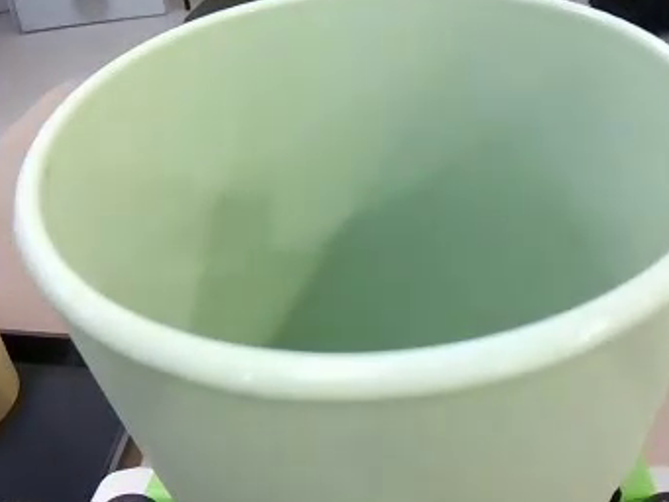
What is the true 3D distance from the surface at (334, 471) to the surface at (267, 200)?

Roughly 2.7 inches in a straight line.

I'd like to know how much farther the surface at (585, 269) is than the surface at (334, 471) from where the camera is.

Around 1.9 inches, I think.

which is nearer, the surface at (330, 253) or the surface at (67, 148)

It looks like the surface at (67, 148) is nearer.

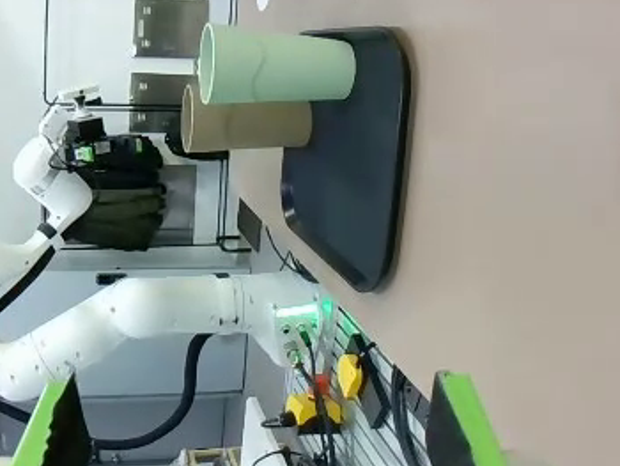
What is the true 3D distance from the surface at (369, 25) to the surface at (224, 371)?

Roughly 173.2 inches in a straight line.

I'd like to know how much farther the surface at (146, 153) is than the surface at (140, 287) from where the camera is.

Around 124.5 inches, I think.

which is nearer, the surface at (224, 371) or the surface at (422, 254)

It looks like the surface at (422, 254) is nearer.

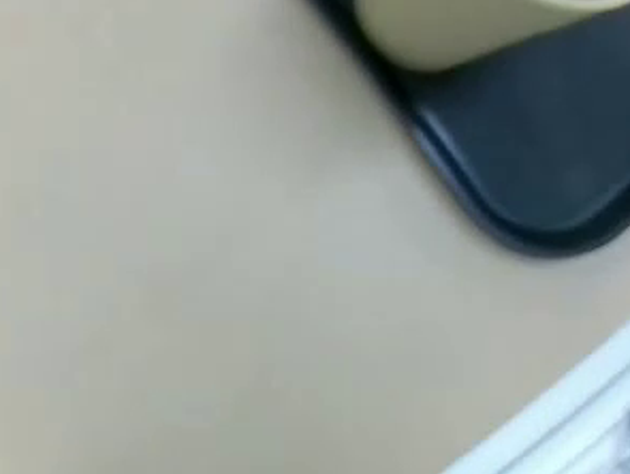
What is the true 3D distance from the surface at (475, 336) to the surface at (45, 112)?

Roughly 8.9 inches in a straight line.

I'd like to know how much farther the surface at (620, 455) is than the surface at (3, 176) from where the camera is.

Around 7.9 inches, I think.

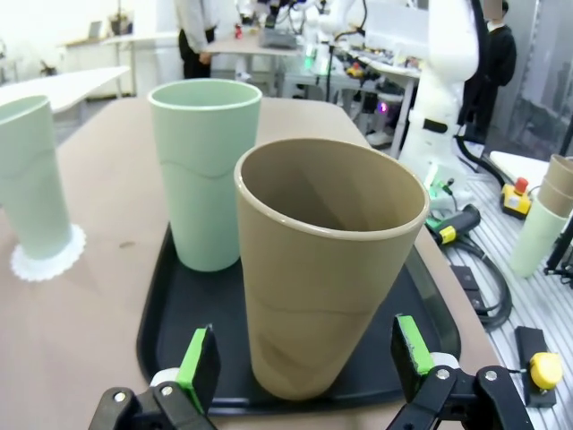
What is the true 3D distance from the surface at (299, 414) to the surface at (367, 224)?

Roughly 5.4 inches in a straight line.

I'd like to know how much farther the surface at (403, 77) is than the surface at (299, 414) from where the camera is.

Around 70.3 inches, I think.

